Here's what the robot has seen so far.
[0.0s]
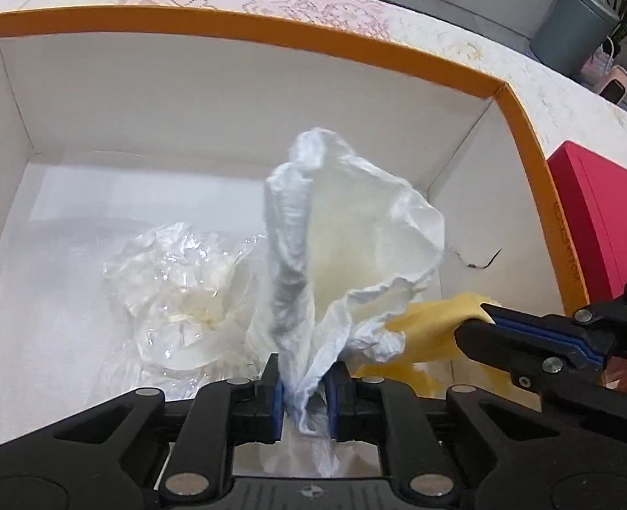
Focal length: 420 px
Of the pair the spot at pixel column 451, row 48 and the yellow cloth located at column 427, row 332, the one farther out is the spot at pixel column 451, row 48.
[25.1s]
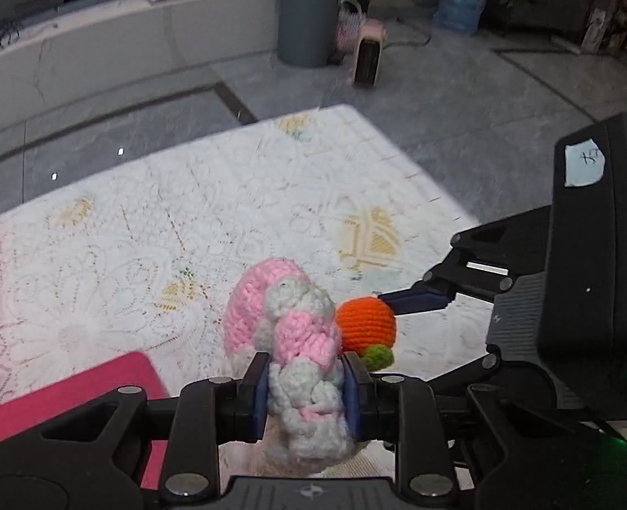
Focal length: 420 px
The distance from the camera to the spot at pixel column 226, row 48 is 1614 millimetres.
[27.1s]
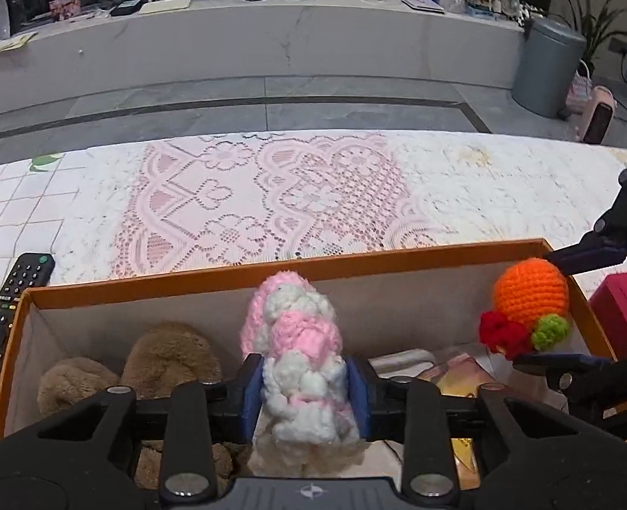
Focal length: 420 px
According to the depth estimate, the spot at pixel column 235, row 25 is 1415 millimetres from the camera.
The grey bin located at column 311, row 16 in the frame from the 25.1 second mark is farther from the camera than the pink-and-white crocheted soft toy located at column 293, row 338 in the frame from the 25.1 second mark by 1343 millimetres.
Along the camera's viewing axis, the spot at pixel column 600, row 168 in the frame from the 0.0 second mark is 192 millimetres out.
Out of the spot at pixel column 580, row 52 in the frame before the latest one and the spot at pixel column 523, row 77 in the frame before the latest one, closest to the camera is the spot at pixel column 523, row 77 in the frame before the latest one.
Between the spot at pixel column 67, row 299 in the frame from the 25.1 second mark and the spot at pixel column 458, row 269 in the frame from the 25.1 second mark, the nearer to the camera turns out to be the spot at pixel column 458, row 269 in the frame from the 25.1 second mark.
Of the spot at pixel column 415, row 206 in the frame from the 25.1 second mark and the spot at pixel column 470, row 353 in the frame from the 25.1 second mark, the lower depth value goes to the spot at pixel column 470, row 353 in the frame from the 25.1 second mark.
